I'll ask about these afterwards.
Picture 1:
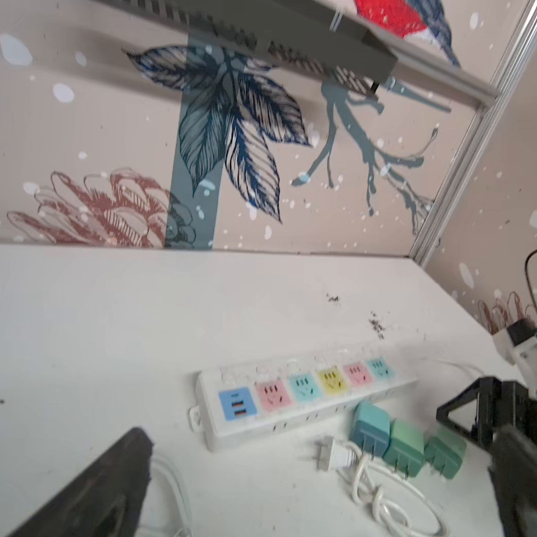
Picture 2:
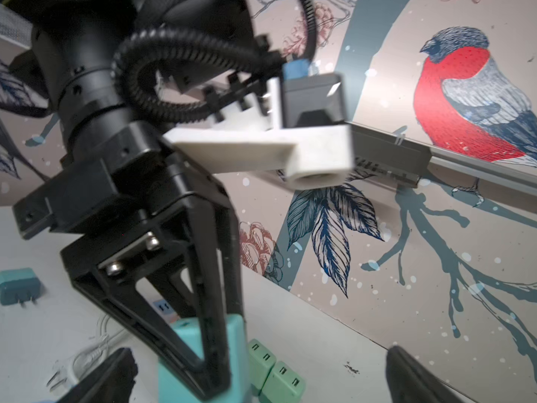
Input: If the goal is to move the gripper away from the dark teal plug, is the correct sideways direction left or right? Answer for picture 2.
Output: right
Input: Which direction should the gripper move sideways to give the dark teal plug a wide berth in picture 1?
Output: left
